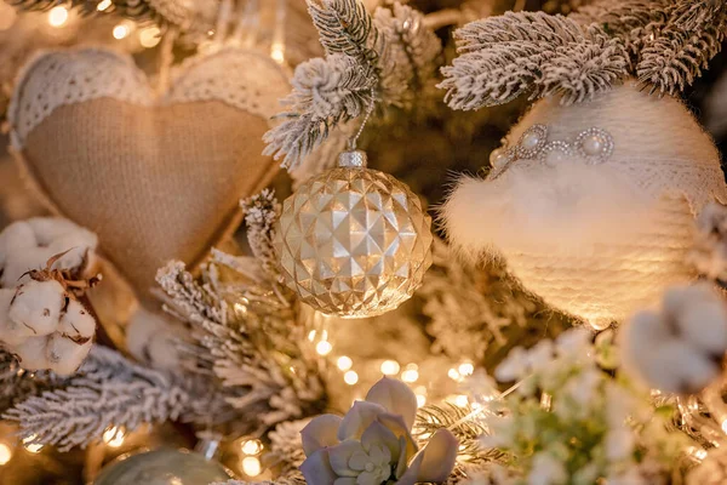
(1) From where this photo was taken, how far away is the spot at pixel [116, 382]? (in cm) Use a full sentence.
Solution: Measured from the camera, the spot at pixel [116, 382] is 53.8 cm away.
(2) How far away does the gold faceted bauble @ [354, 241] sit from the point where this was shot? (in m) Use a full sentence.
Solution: The gold faceted bauble @ [354, 241] has a depth from the camera of 0.458 m.
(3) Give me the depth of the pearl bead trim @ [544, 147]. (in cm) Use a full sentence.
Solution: The pearl bead trim @ [544, 147] appears at a camera distance of 44.6 cm.
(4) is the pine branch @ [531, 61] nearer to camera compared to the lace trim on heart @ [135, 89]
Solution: Yep.
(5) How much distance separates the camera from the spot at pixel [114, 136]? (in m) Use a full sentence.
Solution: The z-distance from the camera to the spot at pixel [114, 136] is 0.550 m.
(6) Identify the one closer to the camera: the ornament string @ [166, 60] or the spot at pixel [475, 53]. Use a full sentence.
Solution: Out of the ornament string @ [166, 60] and the spot at pixel [475, 53], closest to the camera is the spot at pixel [475, 53].
